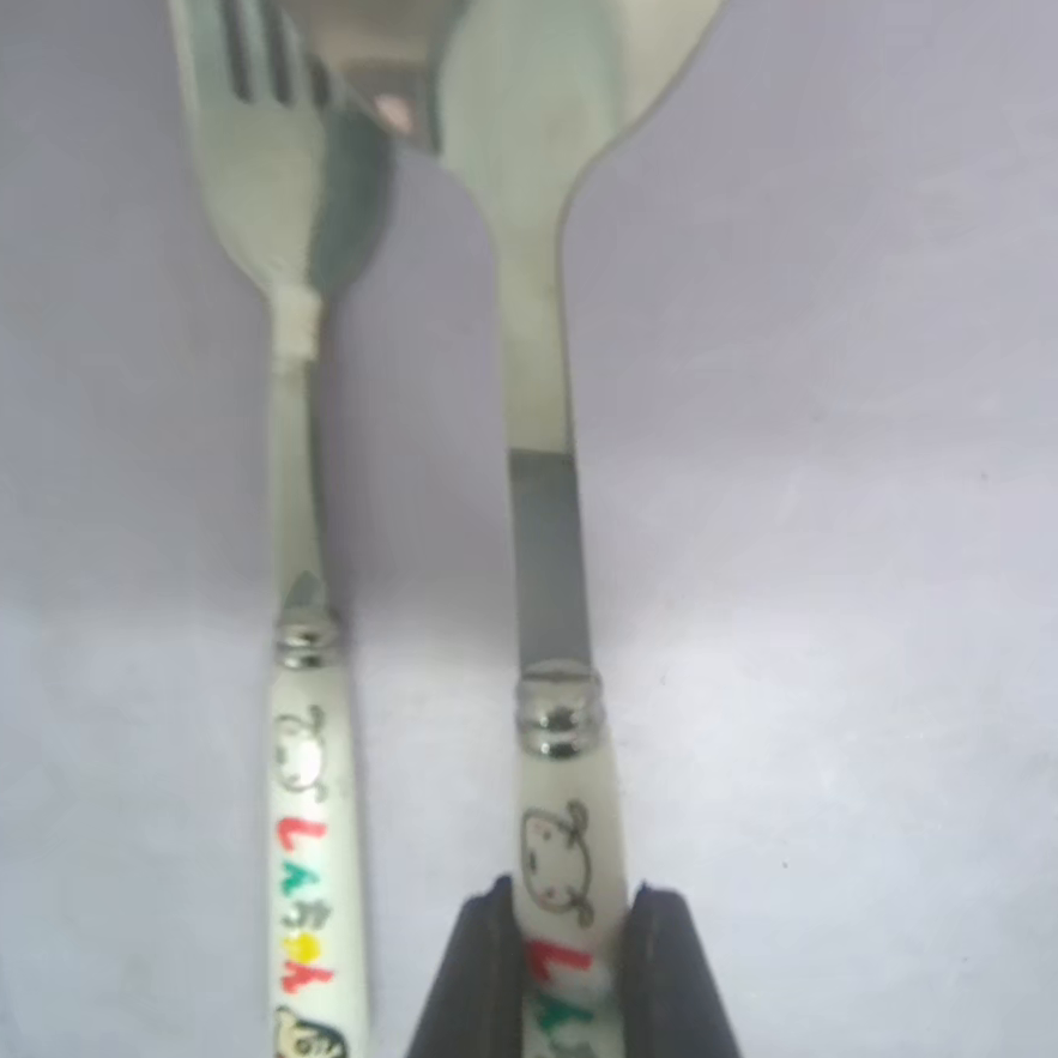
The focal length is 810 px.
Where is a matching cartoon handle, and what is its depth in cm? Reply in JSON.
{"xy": [319, 985], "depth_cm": 12.4}
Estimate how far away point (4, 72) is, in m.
0.096
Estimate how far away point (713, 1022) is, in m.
0.073
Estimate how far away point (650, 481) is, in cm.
11.4
